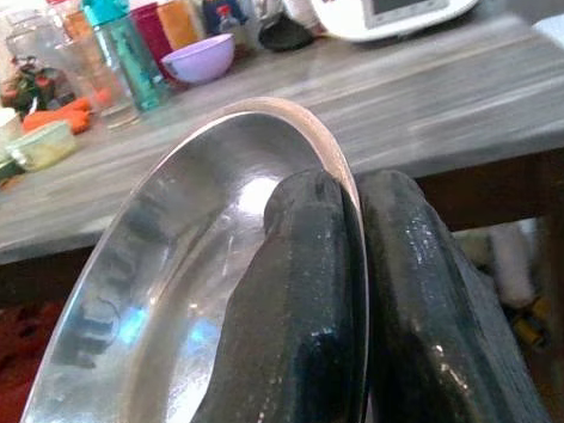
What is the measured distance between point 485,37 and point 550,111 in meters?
0.26

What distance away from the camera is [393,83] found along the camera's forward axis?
0.51 meters

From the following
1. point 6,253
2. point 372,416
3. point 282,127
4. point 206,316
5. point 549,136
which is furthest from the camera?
point 6,253

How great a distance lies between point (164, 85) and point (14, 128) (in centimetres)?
23.9

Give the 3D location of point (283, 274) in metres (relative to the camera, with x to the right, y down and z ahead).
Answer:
(0.000, 0.008, 0.065)

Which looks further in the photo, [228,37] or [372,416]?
[228,37]

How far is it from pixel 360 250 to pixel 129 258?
0.462ft

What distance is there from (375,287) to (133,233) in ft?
0.47

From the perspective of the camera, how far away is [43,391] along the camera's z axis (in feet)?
0.61

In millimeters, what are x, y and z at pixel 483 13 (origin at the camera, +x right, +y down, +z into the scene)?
(285, -279, 647)

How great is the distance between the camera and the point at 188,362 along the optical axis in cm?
18.2

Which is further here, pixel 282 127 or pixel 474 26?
pixel 474 26

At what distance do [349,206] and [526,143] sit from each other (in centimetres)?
29.1

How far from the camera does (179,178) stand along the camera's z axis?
0.603 feet

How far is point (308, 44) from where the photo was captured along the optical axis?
2.832ft

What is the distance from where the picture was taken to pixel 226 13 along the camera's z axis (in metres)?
0.92

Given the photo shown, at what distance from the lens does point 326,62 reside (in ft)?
2.30

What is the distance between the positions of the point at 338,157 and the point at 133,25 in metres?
0.81

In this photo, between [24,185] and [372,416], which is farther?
[24,185]

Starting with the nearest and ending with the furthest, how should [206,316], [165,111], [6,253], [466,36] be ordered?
[206,316], [6,253], [466,36], [165,111]

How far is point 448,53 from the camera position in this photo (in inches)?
21.41

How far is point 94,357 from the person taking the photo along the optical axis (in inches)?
7.68

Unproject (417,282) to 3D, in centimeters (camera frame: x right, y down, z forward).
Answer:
(1.8, 0.9, 6.4)
